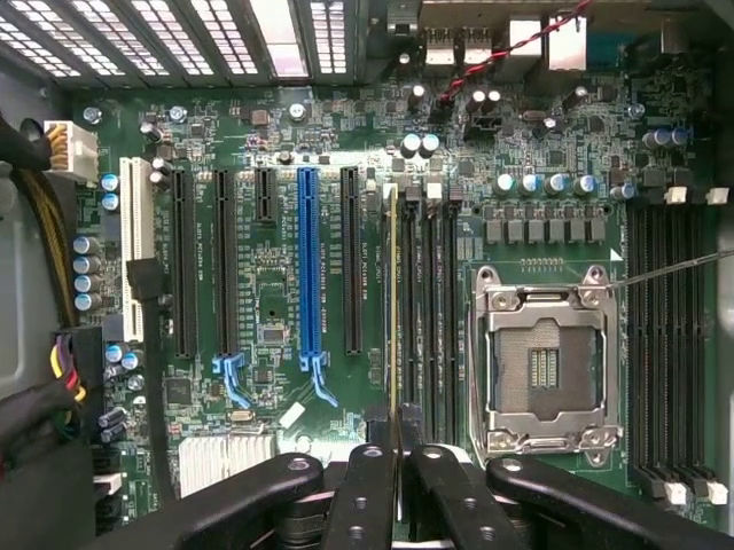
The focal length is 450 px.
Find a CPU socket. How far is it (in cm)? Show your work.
Pixel: (544, 363)
Endpoints: (544, 285), (544, 452)
Size in the image = 452 − 285 = 167 px
Physical size ≈ 8.3 cm
Depth = focal length × physical size / size in the image = 450 × 8.3 / 167 = 22.4 cm
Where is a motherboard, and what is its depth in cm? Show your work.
Pixel: (371, 246)
Endpoints: (77, 297), (712, 295)
Size in the image = √((712 − 77)² + (297 − 295)²) = 635 px
Physical size ≈ 31.6 cm
Depth = focal length × physical size / size in the image = 450 × 31.6 / 635 = 22.4 cm
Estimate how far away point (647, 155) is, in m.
0.227
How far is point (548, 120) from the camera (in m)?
0.215
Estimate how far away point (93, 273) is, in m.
0.219
